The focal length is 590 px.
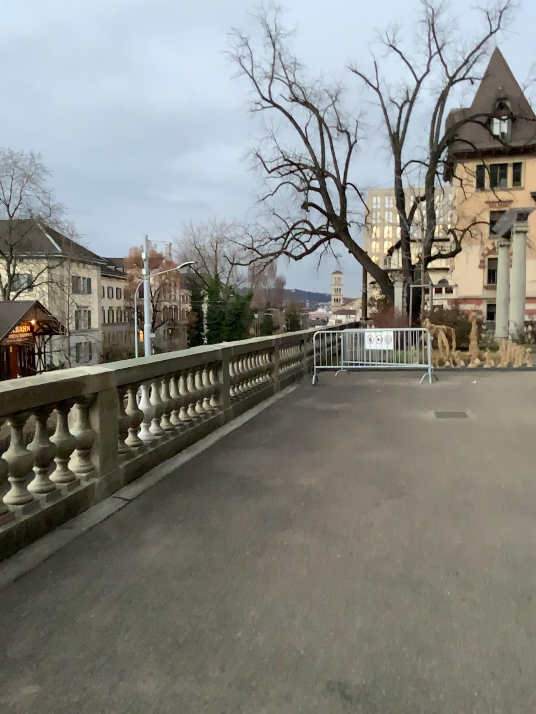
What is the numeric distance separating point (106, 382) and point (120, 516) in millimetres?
1077

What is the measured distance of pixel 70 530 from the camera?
4117mm

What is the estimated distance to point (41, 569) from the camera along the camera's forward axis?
11.6ft

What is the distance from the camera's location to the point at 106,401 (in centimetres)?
486

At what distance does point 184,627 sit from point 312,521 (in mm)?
1546

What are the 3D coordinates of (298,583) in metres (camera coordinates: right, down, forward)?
(0.18, 1.30, 3.28)

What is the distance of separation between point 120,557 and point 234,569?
0.75 metres

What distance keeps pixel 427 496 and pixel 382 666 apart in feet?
7.46

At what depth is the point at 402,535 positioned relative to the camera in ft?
12.7

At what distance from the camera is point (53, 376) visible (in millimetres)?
4059

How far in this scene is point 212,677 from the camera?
2.46m

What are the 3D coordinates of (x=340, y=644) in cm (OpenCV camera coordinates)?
(33, 133, 267)

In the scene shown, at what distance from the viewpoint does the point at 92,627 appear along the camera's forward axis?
2.88m

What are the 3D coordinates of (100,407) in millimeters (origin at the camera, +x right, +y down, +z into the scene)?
(-1359, 475, 4828)

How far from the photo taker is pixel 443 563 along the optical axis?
136 inches

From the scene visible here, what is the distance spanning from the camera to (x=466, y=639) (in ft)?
8.73
